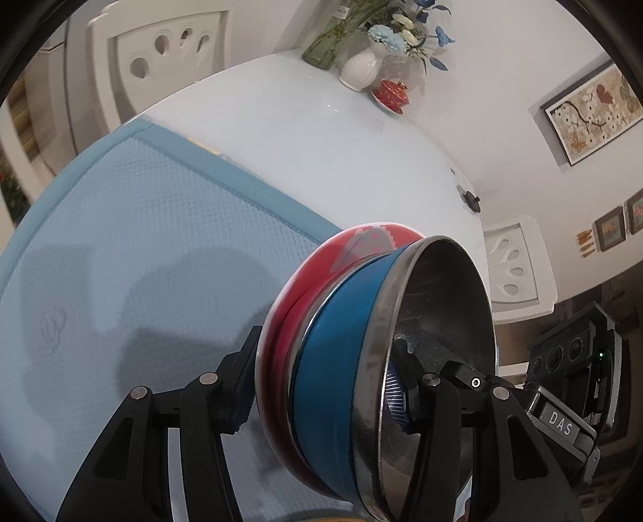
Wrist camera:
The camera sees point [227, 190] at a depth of 22.9 cm.
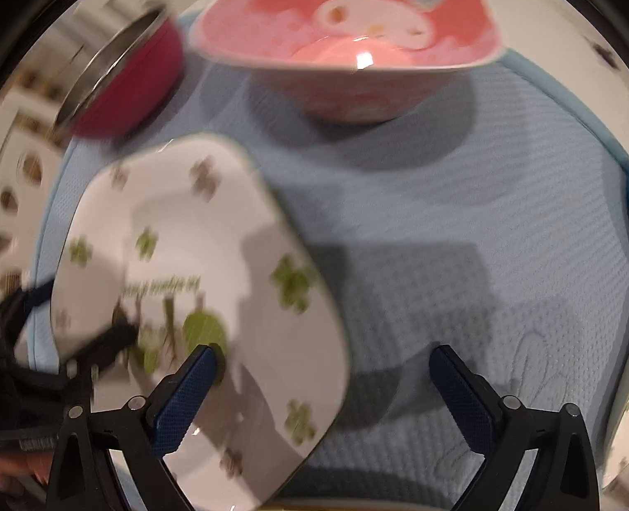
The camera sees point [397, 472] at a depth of 8.7 cm.
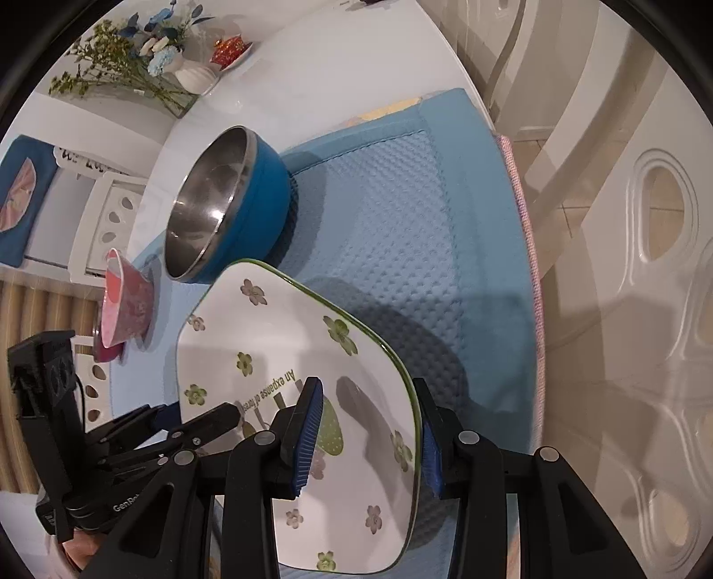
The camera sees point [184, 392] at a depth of 16.7 cm.
